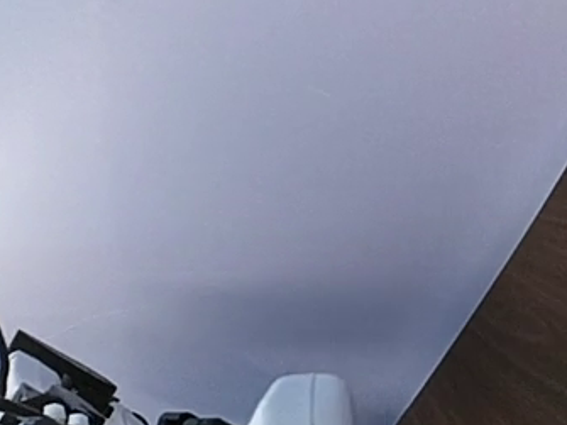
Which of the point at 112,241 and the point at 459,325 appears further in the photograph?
the point at 459,325

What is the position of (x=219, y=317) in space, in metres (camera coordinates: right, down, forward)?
(-0.084, 0.133, 0.728)

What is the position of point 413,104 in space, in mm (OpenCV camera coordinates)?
(165, -140, 717)

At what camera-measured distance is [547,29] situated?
2.367 ft

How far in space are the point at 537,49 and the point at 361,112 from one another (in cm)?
27.1

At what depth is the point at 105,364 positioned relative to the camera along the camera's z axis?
0.723 metres

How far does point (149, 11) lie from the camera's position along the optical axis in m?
0.677

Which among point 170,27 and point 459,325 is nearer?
point 170,27

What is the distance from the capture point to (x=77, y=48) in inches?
26.57

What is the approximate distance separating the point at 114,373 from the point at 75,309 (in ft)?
0.326

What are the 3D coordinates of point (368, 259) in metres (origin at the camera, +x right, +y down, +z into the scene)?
(0.109, 0.061, 0.732)

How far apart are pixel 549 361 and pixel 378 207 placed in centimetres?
29.8

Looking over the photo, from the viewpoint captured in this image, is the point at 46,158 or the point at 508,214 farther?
the point at 508,214

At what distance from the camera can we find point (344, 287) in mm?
734

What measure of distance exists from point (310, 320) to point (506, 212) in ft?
0.994

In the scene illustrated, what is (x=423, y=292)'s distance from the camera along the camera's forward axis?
0.742 metres

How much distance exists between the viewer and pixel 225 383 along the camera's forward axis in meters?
0.740

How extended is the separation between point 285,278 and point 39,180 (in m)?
0.340

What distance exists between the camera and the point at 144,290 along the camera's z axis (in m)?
0.716

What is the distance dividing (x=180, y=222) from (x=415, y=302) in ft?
1.059

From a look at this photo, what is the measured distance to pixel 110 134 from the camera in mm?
691
